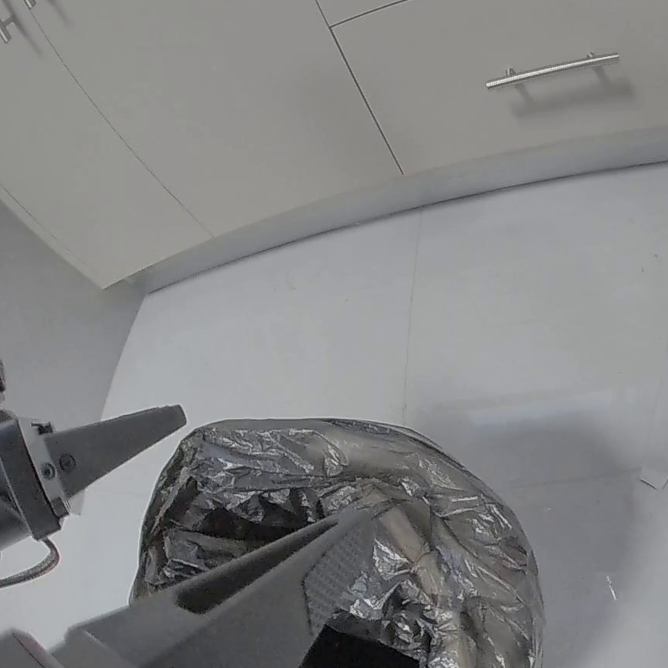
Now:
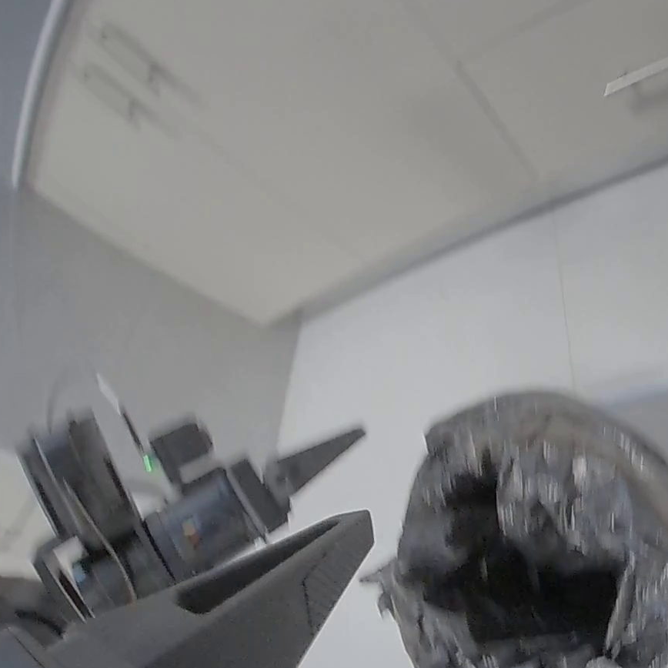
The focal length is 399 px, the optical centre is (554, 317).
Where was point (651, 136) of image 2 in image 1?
[535, 147]
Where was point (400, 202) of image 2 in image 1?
[255, 173]
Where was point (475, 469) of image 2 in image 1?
[230, 492]
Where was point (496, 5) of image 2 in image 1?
out of view
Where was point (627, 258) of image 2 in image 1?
[488, 274]
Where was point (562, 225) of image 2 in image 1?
[428, 229]
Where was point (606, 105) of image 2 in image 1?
[490, 103]
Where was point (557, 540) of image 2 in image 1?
hidden
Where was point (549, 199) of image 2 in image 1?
[421, 200]
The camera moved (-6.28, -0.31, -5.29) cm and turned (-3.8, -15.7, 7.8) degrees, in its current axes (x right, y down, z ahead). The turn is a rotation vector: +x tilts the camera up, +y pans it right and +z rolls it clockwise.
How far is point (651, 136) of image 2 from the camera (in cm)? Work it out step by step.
Match in image 1: (535, 147)
Lens distortion: too large to triangulate
Depth ≈ 55.5 cm
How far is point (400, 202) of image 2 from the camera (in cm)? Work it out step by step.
Match in image 1: (255, 173)
Lens distortion: too large to triangulate
Depth ≈ 62.1 cm
